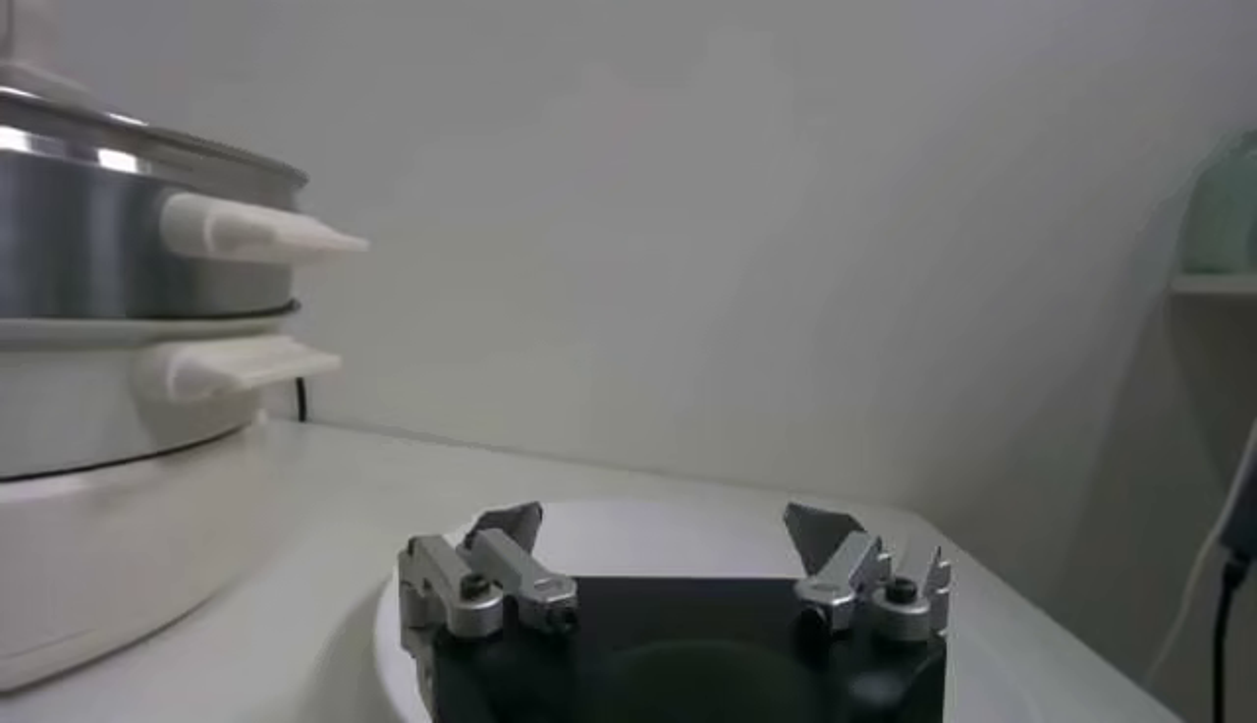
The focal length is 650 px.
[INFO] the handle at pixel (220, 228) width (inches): 0.9
